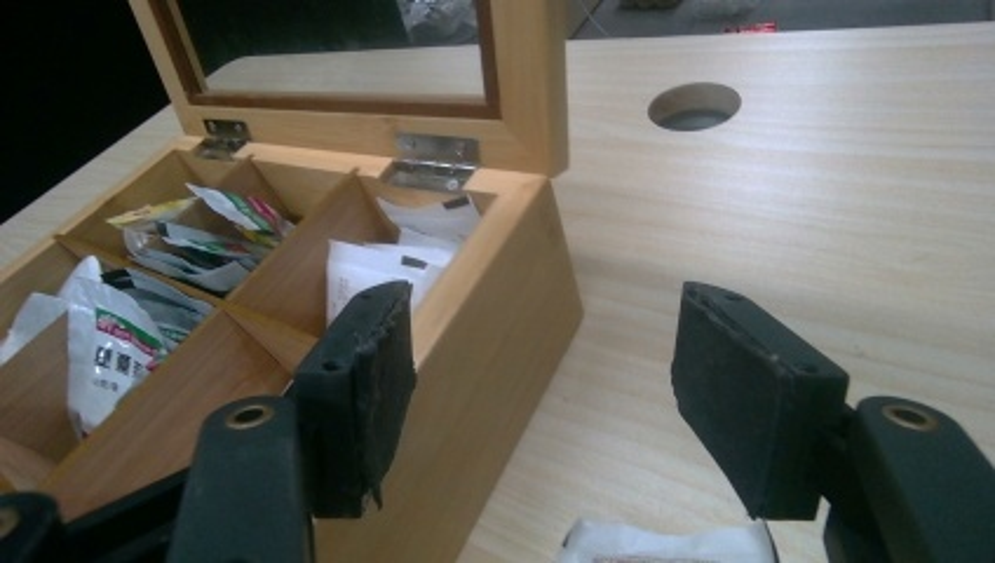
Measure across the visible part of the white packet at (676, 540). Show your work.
Physical span ~ 5.8 cm
Endpoints: (566, 540), (770, 540)
Span in pixels = 770 - 566 = 204 px
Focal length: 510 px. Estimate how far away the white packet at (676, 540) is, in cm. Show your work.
Distance = focal length * physical span / span in pixels = 510 * 5.8 / 204 = 14.5 cm
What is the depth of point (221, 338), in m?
0.16
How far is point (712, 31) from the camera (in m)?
1.49
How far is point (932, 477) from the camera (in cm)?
5.4
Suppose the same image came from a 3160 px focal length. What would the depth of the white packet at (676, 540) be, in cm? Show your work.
Distance = focal length * physical span / span in pixels = 3160 * 5.8 / 204 = 89.8 cm
